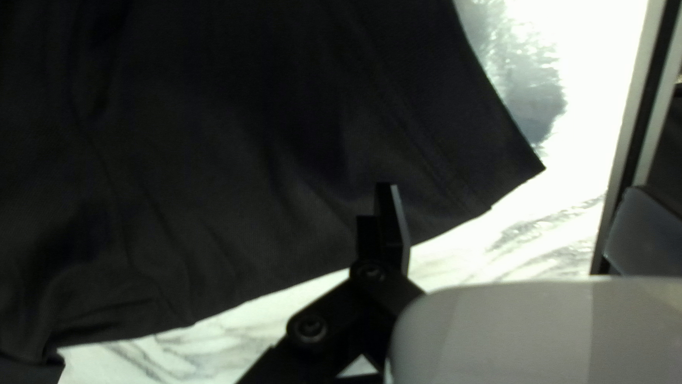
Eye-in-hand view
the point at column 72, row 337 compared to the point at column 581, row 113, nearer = point at column 581, row 113
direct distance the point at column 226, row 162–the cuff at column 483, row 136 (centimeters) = 11.6
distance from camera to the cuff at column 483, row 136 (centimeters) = 16.7
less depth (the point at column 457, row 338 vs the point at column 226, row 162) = point at column 457, row 338
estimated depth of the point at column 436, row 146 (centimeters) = 17.0
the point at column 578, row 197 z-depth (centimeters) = 19.0
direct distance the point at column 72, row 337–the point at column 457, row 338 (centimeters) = 28.1
